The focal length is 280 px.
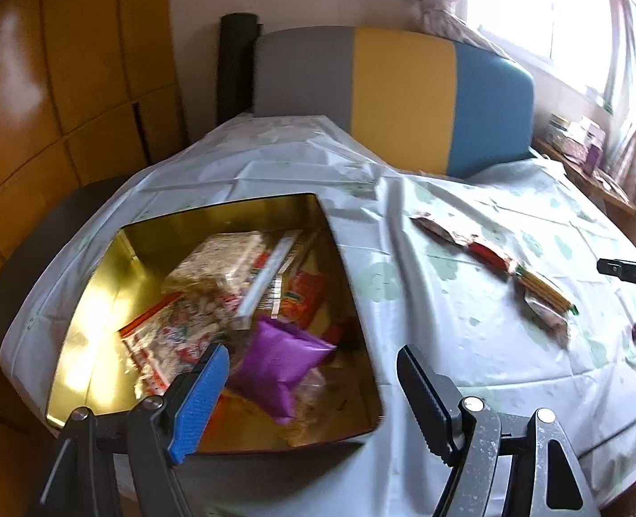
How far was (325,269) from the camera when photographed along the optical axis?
0.945 ft

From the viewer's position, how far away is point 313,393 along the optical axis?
7.00 inches

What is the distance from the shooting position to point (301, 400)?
6.79 inches

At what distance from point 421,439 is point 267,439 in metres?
0.12

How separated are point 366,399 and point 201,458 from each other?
0.13m

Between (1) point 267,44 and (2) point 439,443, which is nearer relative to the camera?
(2) point 439,443

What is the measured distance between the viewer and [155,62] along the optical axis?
847 mm

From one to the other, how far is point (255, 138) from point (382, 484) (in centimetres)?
73.1

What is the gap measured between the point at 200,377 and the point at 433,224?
33.7cm

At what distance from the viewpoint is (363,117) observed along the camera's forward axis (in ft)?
2.87

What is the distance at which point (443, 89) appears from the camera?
30.20 inches

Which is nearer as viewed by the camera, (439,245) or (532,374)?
(532,374)

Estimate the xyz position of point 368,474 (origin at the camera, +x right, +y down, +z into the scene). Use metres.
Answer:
(0.037, 0.152, 0.149)

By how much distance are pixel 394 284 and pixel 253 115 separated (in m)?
0.90

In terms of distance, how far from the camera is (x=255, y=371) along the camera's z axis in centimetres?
16.0

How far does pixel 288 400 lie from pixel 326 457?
0.06 m

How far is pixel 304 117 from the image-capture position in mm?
817

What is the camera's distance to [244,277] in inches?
10.38

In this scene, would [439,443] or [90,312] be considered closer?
[439,443]

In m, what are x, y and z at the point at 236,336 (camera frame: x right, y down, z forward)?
(-0.071, 0.067, 0.227)

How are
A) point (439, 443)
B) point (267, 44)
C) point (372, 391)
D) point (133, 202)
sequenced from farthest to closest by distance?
point (267, 44), point (133, 202), point (372, 391), point (439, 443)

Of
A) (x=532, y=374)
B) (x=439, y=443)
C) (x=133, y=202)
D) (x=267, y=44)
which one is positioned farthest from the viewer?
(x=267, y=44)

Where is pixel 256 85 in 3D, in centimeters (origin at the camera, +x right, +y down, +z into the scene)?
(-22.6, -64.9, 86.9)
